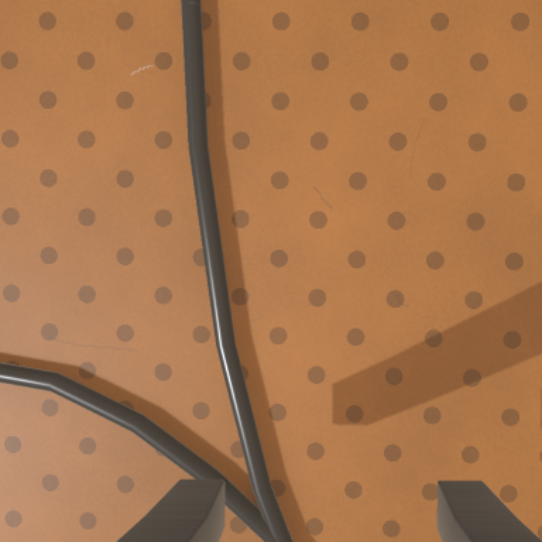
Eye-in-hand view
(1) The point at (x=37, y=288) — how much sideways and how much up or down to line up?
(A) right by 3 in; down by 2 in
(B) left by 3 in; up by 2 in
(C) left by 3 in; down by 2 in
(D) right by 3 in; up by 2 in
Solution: B
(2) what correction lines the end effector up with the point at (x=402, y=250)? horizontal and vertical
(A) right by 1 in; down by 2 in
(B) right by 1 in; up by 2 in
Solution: B
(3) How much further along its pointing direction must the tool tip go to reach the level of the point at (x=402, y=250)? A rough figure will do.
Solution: 1 in
